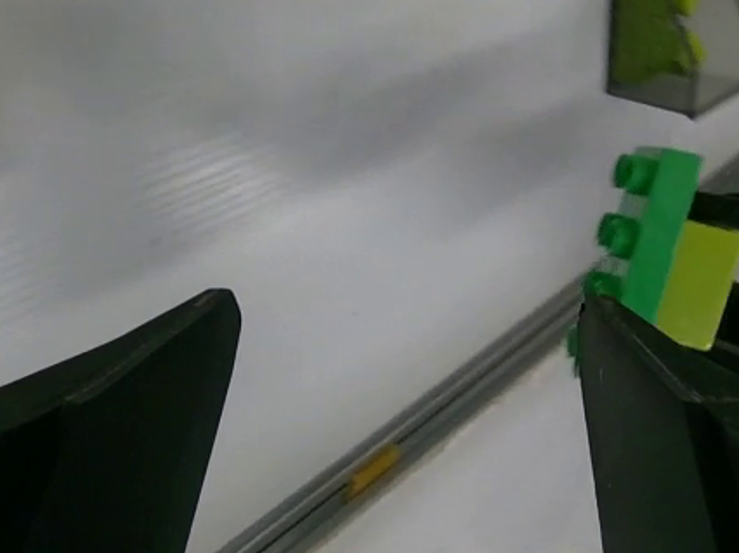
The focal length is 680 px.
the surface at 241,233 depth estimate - 300 mm.
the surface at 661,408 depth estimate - 85 mm.
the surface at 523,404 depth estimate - 499 mm.
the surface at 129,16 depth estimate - 237 mm.
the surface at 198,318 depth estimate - 132 mm.
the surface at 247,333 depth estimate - 322 mm.
